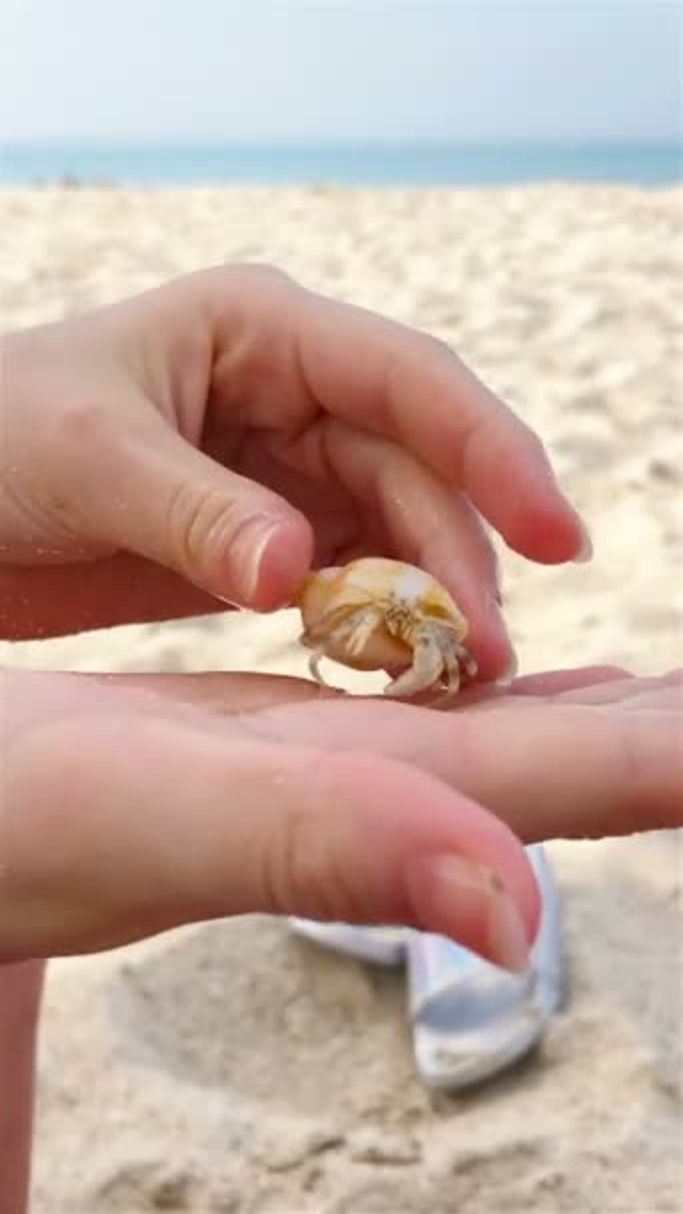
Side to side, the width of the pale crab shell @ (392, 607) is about 0.016 metres.
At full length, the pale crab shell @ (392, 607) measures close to 0.024 metres.
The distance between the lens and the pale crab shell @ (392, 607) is 0.316 metres.
